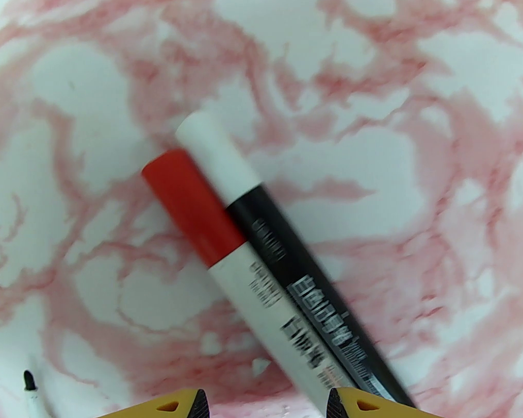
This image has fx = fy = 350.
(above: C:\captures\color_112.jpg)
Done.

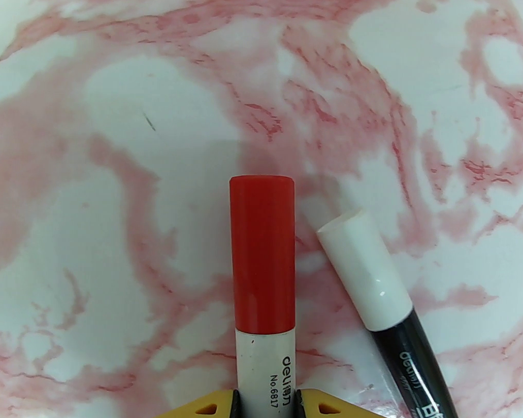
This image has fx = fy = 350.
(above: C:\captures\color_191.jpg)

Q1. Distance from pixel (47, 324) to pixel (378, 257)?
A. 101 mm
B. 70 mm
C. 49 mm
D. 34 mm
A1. A

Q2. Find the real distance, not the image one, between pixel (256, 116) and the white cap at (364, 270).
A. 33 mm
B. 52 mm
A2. B

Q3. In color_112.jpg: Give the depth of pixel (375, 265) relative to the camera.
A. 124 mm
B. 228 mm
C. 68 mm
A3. A

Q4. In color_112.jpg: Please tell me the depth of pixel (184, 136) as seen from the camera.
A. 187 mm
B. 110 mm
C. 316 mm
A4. B

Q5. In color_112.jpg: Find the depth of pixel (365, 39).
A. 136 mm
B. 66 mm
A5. A

